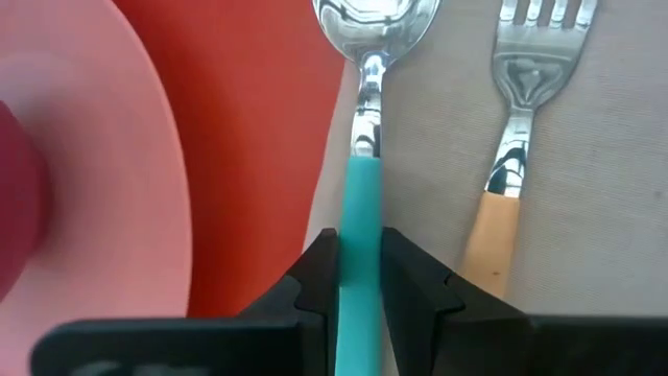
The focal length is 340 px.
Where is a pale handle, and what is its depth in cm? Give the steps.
Position in the image: (491, 247)
Edges: (469, 239), (512, 249)
Apparent span = √((512 - 469)² + (249 - 239)²) = 44 px
Actual span ≈ 1.2 cm
Depth = focal length × actual span / apparent span = 340 × 1.2 / 44 = 9.3 cm
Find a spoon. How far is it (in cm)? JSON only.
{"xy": [374, 29], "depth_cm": 10.2}
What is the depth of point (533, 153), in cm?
9.7
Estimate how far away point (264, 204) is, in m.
0.130
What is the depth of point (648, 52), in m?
0.087
